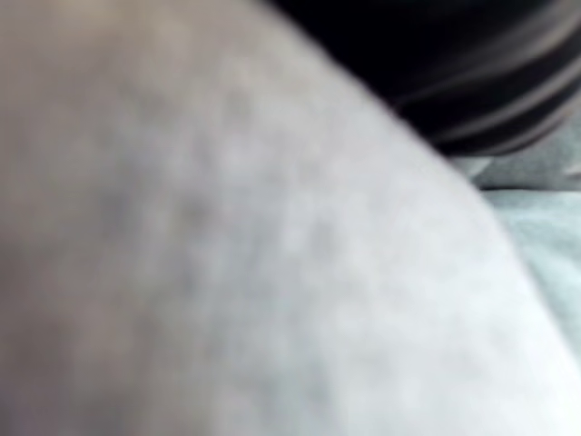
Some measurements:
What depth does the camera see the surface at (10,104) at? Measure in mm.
65 mm

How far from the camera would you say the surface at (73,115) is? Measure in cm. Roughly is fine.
7 cm

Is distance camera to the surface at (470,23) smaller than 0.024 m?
No

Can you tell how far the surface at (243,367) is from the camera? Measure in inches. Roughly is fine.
3 in

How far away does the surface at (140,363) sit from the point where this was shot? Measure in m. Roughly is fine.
0.06 m

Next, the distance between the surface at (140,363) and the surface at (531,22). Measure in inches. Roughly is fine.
4 in

